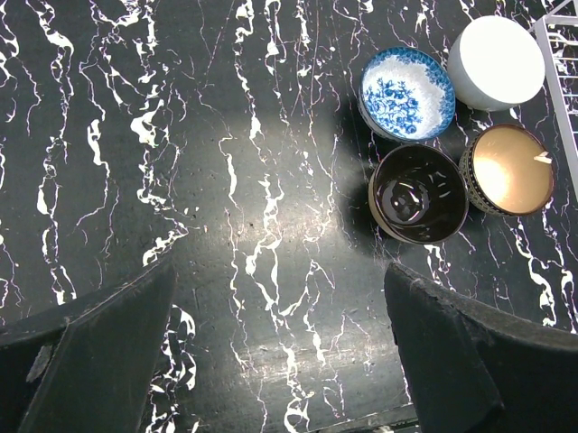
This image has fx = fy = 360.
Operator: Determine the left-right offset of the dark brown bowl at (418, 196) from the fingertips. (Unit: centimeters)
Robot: Right: 16.1 cm
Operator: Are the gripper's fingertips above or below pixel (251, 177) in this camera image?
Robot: Below
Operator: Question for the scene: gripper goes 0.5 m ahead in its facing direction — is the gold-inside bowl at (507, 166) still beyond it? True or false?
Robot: False
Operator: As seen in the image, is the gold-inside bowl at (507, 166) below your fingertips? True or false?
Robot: False
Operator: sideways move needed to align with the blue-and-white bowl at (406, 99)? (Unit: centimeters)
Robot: Right: 15.8 cm
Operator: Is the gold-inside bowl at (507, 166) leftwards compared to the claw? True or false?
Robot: False
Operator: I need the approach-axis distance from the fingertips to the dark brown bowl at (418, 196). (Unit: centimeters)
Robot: 21.0 cm
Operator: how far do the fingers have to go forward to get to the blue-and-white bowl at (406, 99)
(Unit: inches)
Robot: 12.8 in
